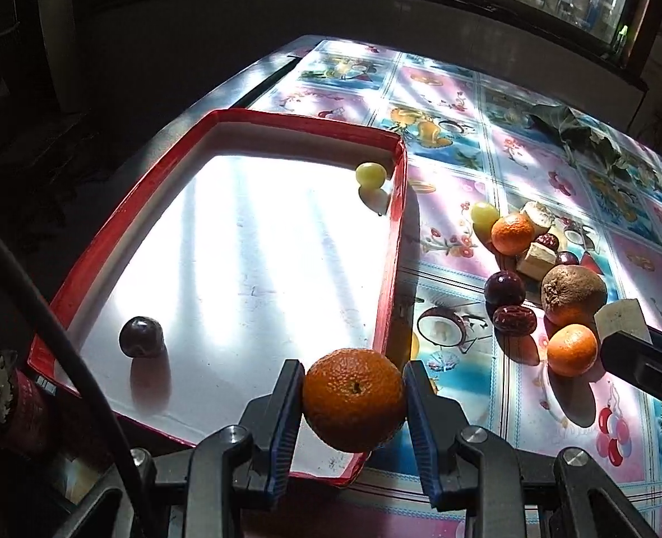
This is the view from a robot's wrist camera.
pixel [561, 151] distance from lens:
16.1 inches
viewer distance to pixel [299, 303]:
8.6 inches
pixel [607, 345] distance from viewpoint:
4.4 inches
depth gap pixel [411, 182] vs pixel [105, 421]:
10.3 inches
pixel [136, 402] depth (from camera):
6.6 inches
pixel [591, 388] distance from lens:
7.3 inches
